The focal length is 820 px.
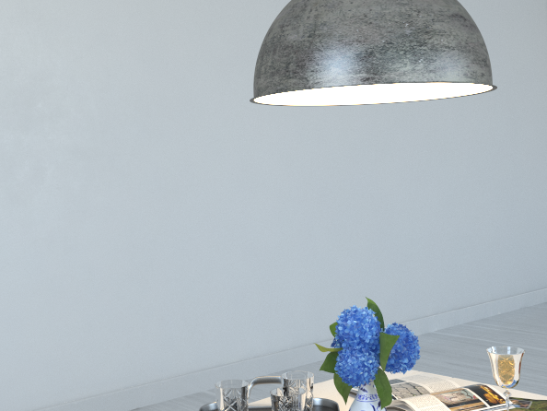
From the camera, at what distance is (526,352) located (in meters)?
5.98

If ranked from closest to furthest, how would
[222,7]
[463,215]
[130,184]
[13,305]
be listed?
[13,305] < [130,184] < [222,7] < [463,215]

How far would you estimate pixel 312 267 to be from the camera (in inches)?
234

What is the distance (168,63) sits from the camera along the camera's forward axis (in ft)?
16.8

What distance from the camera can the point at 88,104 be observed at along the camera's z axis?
15.6 feet

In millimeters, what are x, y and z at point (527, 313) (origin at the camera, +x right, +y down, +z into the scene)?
(2287, 973, 7436)

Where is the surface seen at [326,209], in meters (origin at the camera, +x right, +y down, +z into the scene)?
(0.39, 0.03, 6.05)

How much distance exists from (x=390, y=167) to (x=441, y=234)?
0.85 meters

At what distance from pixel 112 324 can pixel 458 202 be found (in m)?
3.46

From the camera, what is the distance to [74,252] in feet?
15.4

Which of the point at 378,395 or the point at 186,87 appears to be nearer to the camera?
the point at 378,395

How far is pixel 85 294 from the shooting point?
187 inches

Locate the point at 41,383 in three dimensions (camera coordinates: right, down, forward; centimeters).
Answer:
(-129, 99, 459)

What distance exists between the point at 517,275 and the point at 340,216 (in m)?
2.44

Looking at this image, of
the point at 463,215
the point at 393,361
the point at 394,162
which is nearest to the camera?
the point at 393,361

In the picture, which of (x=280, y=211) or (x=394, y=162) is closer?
(x=280, y=211)

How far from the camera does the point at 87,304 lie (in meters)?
4.76

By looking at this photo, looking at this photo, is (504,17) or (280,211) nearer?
(280,211)

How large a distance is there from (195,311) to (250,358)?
57cm

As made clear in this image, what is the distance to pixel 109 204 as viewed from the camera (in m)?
4.85

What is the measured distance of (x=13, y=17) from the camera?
444cm

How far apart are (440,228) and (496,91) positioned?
1486 millimetres

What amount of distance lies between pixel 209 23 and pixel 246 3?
14.2 inches
